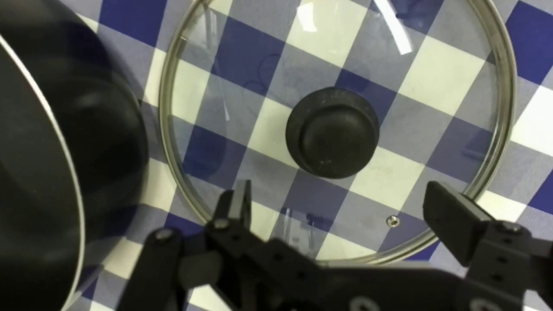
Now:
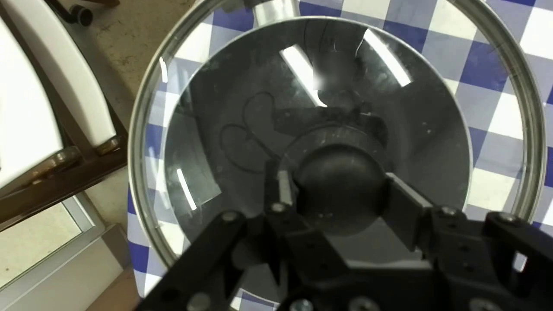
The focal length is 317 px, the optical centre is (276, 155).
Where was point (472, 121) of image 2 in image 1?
[221, 126]
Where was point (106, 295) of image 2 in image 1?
out of view
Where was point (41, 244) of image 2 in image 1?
out of view
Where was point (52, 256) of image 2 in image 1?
out of view
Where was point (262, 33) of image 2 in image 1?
out of view
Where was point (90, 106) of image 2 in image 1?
out of view
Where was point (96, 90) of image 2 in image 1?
out of view
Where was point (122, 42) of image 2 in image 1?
out of view
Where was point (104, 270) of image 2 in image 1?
out of view
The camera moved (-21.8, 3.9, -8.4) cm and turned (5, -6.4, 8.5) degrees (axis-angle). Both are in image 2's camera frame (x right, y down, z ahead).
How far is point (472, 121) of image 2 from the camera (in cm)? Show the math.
In image 1: (221, 126)
Lens distortion: small
With the camera's turn undone = (221, 126) rotated by (-5, 6.4, -8.5) degrees = (255, 160)
Disparity in x = 255 − 472 = -217 px
Pixels from centre = 255 − 276 = -21 px
Depth = (focal length × move right − pixels from centre × move ahead) / disparity = (317 × (-21.8) − (-21) × (-8.4)) / (-217) = (-6910.6 − 176.4) / (-217) = -7087 / (-217) = 32.7 cm
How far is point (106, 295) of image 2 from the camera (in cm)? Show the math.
In image 1: out of view, so can't triangulate
Depth ≈ 99.1 cm
